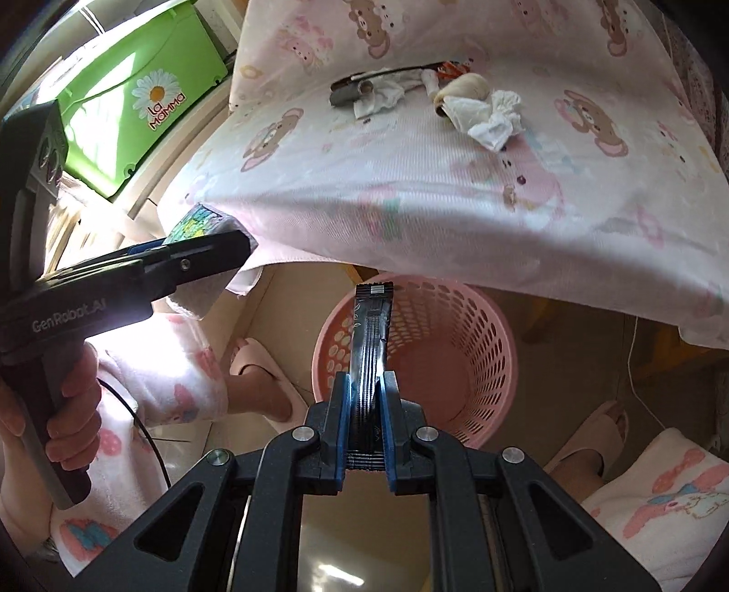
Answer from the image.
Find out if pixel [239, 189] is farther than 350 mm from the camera No
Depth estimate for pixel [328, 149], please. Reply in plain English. The range from the camera to pixel [328, 149] is 170 mm.
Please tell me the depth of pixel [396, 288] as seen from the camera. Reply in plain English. Seen from the camera, pixel [396, 288] lies at a depth of 380 mm.
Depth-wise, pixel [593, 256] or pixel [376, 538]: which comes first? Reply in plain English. In the comparison between pixel [593, 256] and pixel [376, 538], the closer to the camera is pixel [593, 256].
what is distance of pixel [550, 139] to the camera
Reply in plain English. Looking through the camera, pixel [550, 139] is about 119 mm away.
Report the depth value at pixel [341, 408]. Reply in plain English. The range from the camera to pixel [341, 408] is 91 mm.
